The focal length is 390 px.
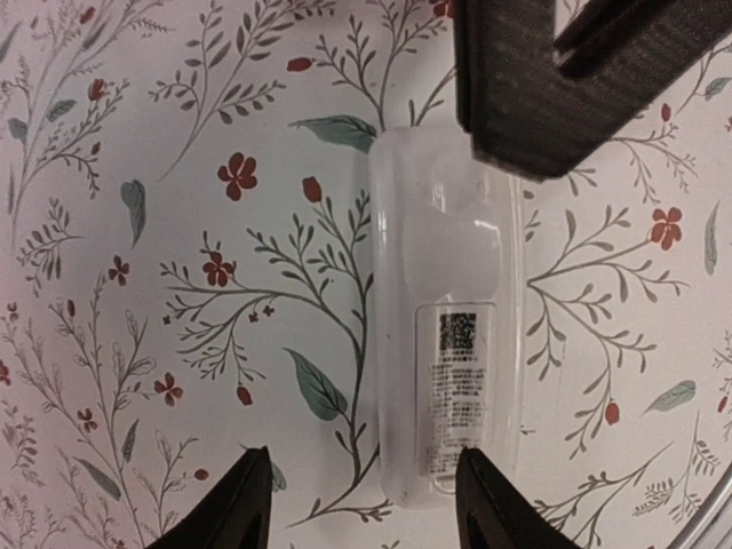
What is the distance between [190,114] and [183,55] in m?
0.029

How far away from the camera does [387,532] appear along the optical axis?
0.141 meters

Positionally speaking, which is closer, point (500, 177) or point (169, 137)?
point (500, 177)

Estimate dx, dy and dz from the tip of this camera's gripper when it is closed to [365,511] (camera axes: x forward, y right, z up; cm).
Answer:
(4.9, 0.1, -4.9)

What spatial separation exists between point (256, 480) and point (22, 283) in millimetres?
176

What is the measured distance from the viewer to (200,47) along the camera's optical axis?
13.5 centimetres

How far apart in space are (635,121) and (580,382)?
105 millimetres

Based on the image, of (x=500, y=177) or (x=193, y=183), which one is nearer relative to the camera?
(x=500, y=177)

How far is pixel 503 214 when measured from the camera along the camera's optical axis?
0.356 feet

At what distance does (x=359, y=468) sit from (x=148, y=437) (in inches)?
3.85

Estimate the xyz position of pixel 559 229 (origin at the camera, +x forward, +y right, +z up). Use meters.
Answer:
(0.127, 0.070, 0.014)

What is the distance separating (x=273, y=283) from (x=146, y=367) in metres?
0.072

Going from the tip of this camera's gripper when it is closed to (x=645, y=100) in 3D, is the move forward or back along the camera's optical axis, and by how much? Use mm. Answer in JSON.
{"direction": "back", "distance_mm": 54}

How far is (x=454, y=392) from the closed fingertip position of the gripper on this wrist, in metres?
0.036

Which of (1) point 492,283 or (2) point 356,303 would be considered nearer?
(1) point 492,283

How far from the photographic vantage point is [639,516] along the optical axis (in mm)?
130

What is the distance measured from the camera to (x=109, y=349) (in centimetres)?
14.8

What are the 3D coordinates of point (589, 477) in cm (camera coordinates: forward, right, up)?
(13.1, 9.7, -8.9)

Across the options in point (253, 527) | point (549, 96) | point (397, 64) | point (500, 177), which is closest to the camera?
point (549, 96)

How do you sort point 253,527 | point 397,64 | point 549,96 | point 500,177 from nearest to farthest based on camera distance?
point 549,96 → point 253,527 → point 500,177 → point 397,64

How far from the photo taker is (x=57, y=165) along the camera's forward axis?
0.479 ft

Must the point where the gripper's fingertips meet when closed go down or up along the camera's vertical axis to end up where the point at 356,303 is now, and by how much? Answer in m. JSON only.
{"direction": "up", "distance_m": 0.040}

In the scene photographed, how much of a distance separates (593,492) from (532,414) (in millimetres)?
56

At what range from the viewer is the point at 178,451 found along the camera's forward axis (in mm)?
148

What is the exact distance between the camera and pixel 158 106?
0.139m

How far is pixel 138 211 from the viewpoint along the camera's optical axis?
0.142m

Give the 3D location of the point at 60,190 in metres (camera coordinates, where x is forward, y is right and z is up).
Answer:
(0.146, -0.145, 0.038)
